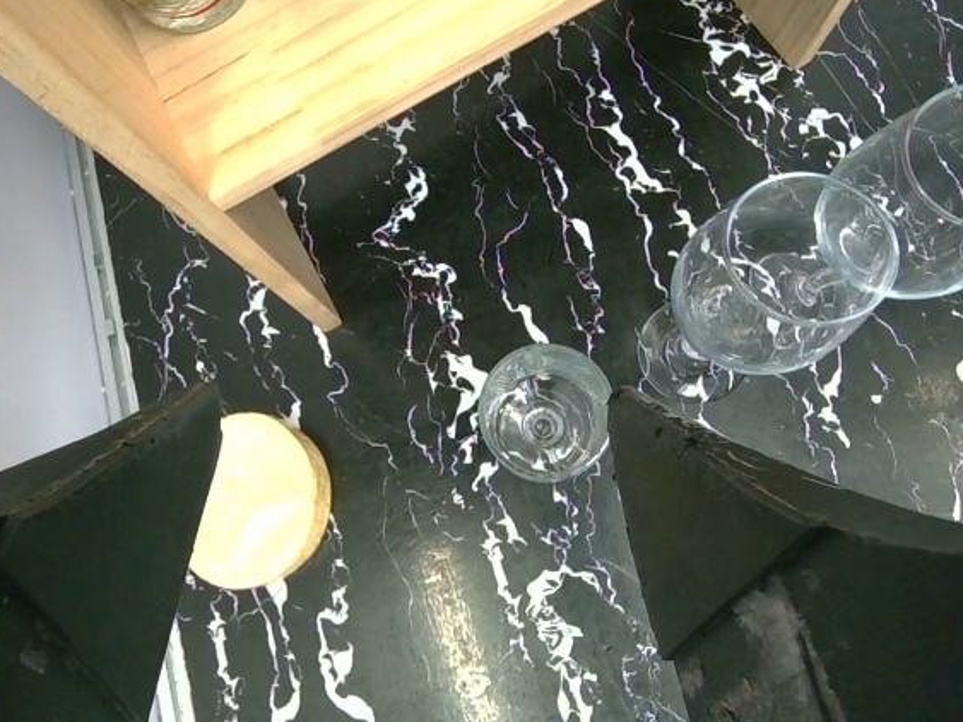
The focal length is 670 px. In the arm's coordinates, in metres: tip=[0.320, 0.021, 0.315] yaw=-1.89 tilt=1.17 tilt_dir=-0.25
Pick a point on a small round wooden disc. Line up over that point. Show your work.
Small round wooden disc: at (269, 500)
Where the gripper would land: (488, 481)
Offset right in the picture ~ -0.133 m
Offset up in the picture ~ -0.014 m
Picture right, in the arm's axes = (cos(yaw), sin(yaw)) = (cos(-1.89), sin(-1.89)) = (-0.314, -0.949)
Picture up, in the arm's axes = (-sin(yaw), cos(yaw)) = (0.949, -0.314)
Move = offset right * picture right + offset up * picture up = -0.133 * (-0.314, -0.949) + (-0.014) * (0.949, -0.314) = (0.028, 0.131) m
Target = tip + move = (0.320, 0.021) + (0.028, 0.131) = (0.348, 0.152) m
Length of the move = sqrt(0.028**2 + 0.131**2) = 0.134 m
Lined up before moving (within 0.02 m)? 0.134 >= 0.02, so no
